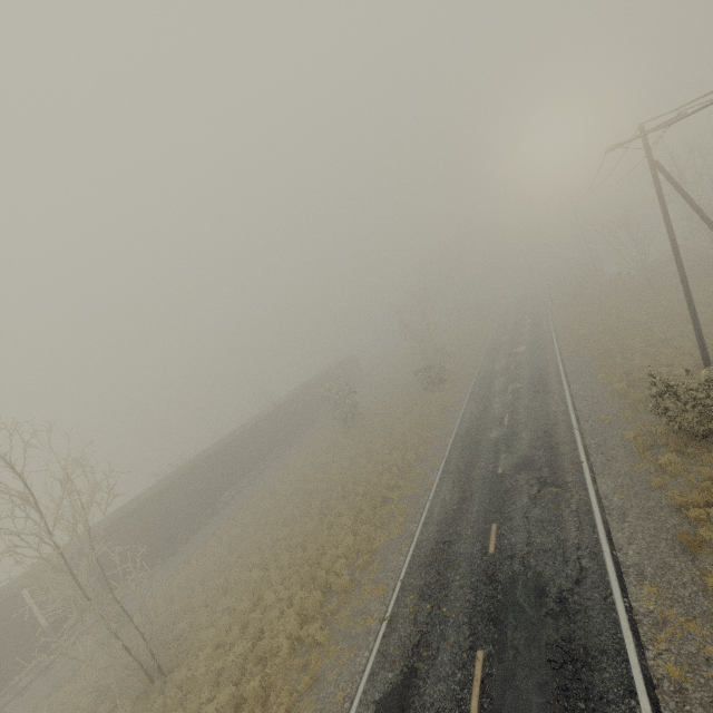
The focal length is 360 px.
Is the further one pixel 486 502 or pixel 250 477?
pixel 250 477

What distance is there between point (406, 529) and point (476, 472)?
15.2 ft

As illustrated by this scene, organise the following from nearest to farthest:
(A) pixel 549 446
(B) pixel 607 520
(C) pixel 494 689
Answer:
(C) pixel 494 689 → (B) pixel 607 520 → (A) pixel 549 446

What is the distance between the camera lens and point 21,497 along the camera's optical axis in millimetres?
11008

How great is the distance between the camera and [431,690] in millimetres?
9695

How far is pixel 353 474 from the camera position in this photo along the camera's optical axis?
25938 mm

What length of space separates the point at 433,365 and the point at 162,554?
1127 inches

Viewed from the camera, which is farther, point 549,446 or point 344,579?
point 549,446

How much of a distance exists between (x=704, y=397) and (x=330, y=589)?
54.4ft

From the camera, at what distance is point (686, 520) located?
36.5 ft

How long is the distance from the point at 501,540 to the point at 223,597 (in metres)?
14.2

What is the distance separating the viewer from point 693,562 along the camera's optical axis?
32.5 ft

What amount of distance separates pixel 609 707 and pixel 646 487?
7.84m

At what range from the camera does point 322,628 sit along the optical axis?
45.6 feet

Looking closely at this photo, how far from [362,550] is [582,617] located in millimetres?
9416

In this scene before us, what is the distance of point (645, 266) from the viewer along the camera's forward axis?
3422cm

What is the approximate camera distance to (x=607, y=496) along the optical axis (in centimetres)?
1340

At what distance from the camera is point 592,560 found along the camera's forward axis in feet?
36.5

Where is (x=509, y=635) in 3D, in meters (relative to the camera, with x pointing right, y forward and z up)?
(4.33, 10.07, -7.88)

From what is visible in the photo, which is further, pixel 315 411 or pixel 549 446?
pixel 315 411

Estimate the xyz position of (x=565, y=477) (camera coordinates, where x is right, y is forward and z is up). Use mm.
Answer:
(8881, 15156, -5139)

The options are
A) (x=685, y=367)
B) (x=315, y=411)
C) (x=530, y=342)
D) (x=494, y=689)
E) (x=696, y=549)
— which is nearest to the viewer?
(x=494, y=689)
